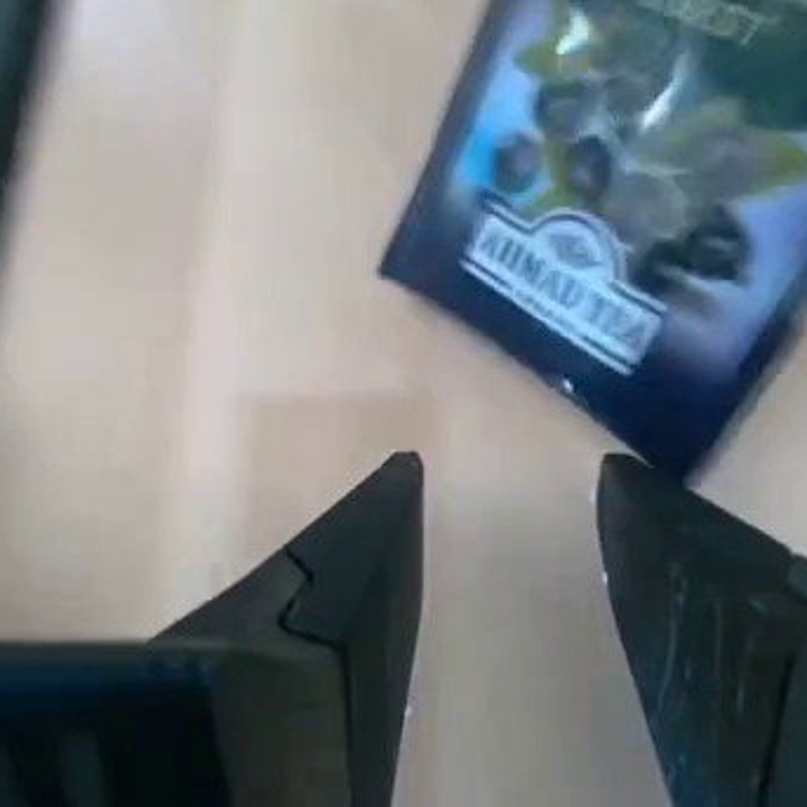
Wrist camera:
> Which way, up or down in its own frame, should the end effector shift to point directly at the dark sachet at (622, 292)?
Up.
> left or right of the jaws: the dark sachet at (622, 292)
right
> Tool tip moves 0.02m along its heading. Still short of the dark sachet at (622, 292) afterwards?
No.
